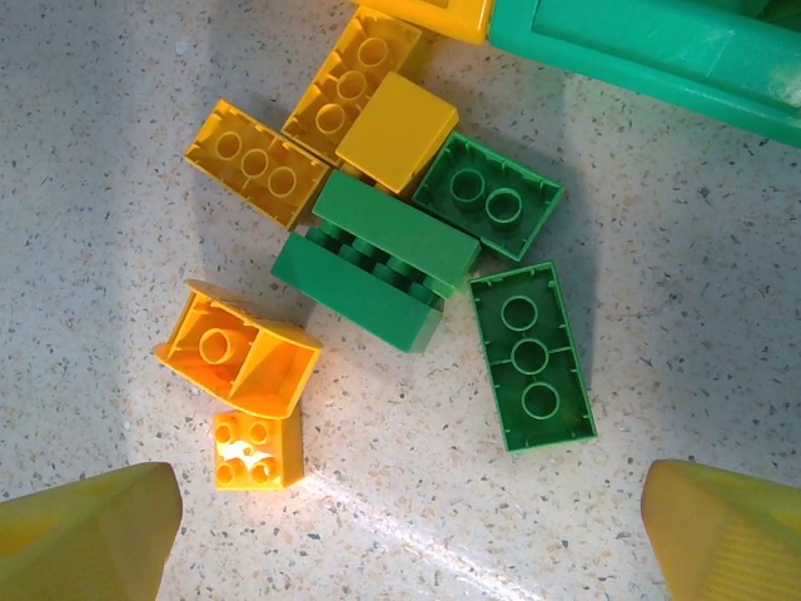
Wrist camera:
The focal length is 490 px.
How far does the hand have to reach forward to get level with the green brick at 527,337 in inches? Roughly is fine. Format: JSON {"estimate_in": 3}
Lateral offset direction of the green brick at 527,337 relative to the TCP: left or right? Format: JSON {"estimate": "right"}
